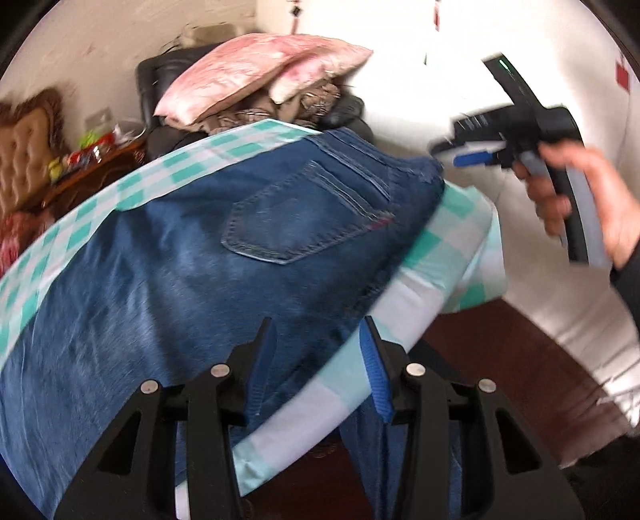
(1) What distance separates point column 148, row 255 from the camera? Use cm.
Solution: 19.2 centimetres
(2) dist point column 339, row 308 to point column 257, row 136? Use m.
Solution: 0.441 metres
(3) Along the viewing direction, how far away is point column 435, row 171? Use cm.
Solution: 23.9 centimetres
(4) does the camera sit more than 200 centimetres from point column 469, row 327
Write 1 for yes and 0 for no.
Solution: 0
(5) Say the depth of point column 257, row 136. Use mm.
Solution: 456 millimetres
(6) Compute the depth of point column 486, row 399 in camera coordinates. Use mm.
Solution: 54 millimetres
